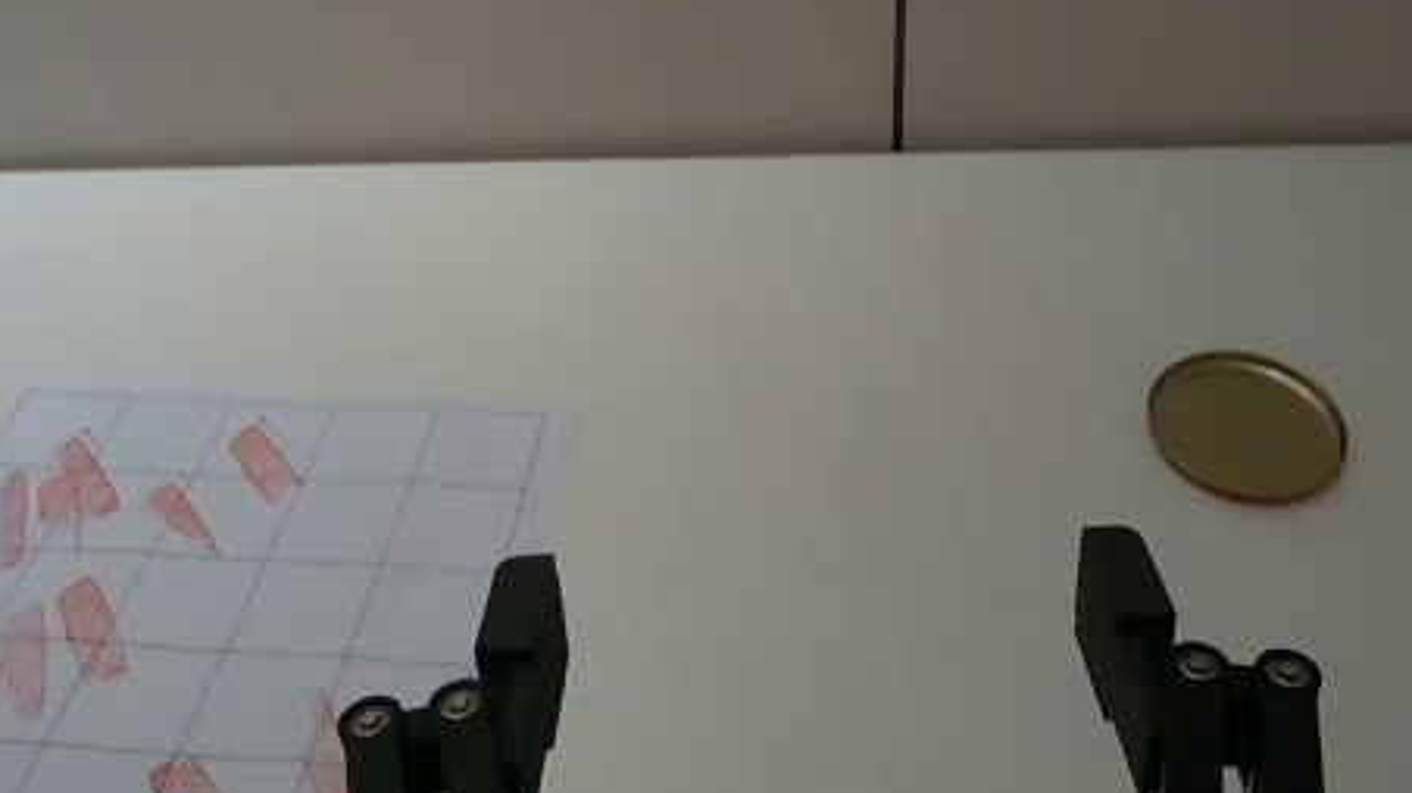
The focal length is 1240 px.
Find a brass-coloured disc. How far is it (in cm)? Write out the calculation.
Pixel: (1247, 423)
Opposite edges: (1148, 427), (1344, 427)
Apparent span = 1344 − 1148 = 196 px
Real span ≈ 6.3 cm
Depth = focal length × real span / apparent span = 1240 × 6.3 / 196 = 39.9 cm
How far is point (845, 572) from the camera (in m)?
0.373
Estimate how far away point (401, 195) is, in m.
0.495
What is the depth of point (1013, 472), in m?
0.394
